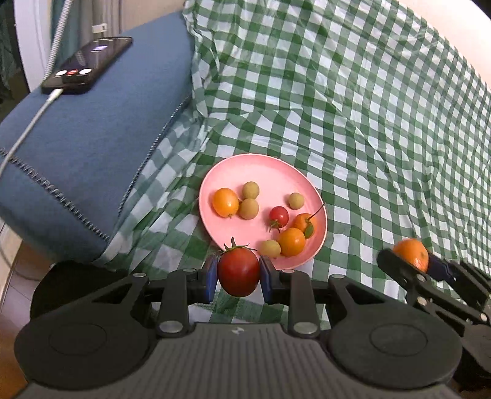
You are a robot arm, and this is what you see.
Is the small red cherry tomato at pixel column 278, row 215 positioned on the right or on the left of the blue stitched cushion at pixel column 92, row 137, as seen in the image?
right
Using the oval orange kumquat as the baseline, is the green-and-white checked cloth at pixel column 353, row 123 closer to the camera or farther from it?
farther
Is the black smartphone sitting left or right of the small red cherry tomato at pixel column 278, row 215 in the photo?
left
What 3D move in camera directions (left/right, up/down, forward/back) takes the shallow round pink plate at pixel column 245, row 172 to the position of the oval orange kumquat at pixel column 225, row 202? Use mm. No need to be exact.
left by 29 mm, down by 49 mm, back by 62 mm
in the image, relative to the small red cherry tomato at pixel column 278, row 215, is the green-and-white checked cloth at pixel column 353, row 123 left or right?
right
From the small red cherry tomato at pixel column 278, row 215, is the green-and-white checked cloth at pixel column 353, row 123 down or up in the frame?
up
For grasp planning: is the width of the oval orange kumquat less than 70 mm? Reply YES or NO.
YES
